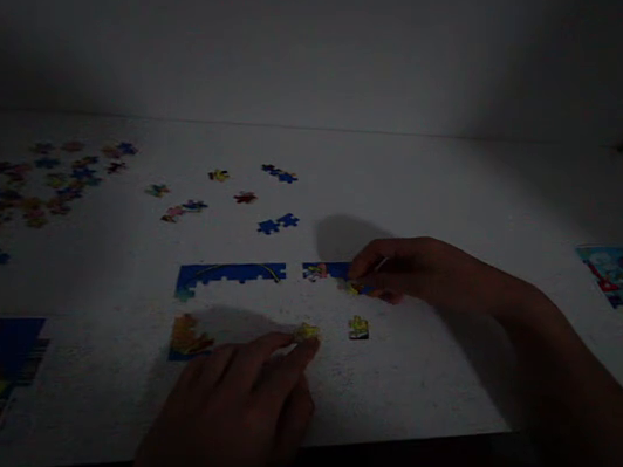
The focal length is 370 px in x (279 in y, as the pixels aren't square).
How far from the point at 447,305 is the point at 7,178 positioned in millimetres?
438

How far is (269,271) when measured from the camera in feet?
1.093

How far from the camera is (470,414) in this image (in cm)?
26.0

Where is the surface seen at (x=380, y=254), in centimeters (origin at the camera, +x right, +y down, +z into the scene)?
(5.7, 2.3, 29.8)

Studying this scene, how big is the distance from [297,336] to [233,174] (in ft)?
0.808

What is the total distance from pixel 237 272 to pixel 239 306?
42mm

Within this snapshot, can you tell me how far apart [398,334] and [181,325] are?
17.6cm

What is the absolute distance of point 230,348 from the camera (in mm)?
244

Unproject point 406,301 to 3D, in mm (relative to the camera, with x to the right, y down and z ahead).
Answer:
(86, 81, 321)

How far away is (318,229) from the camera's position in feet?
1.216

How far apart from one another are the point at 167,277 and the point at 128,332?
63mm

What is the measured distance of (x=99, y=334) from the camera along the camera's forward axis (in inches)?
11.26

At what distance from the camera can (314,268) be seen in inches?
13.37

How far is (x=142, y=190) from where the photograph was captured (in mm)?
387

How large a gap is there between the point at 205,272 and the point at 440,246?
20.2 centimetres

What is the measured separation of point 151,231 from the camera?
0.354 meters

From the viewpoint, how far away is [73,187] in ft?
1.250

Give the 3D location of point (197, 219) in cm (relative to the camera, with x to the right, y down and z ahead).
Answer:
(-11.1, -1.8, 36.7)
